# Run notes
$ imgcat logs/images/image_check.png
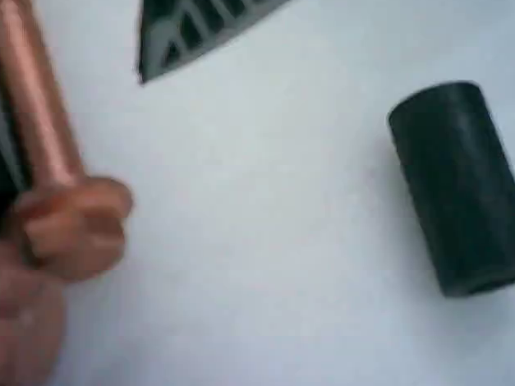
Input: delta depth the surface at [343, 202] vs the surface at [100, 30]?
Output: 33 mm.
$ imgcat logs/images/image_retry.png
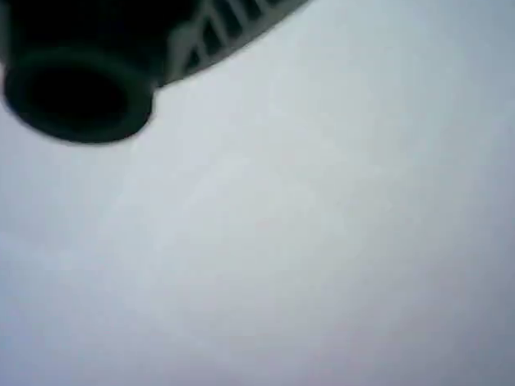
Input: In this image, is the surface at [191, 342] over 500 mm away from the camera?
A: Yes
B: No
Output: B
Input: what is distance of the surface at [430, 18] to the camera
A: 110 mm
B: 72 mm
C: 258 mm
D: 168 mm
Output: C
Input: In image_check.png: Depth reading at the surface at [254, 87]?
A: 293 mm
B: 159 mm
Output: B
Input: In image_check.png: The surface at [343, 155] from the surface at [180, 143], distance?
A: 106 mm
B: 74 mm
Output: B
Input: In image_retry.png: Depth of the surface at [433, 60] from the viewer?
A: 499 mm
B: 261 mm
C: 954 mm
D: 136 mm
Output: B
